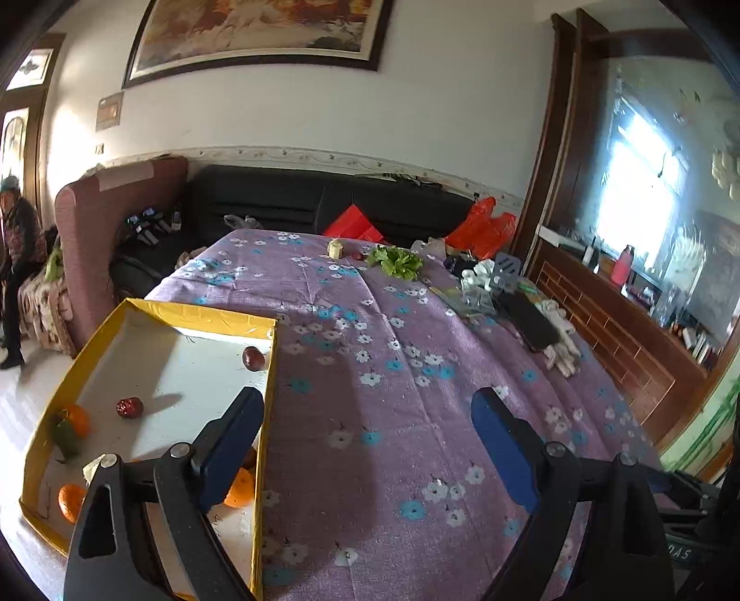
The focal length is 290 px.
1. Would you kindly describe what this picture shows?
Two dark gripper arms reach over a cloth-covered table with a yellow-edged tray of fruit, some leafy greens and red bags, with a black sofa behind.
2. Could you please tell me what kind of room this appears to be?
It appears to be a living room with a sofa along the wall.
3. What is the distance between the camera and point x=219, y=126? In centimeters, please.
134.7 cm
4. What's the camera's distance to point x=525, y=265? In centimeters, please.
153.7 cm
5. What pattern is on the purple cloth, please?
White and blue flowers
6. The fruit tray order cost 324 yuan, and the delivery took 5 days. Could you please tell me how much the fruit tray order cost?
324 yuan
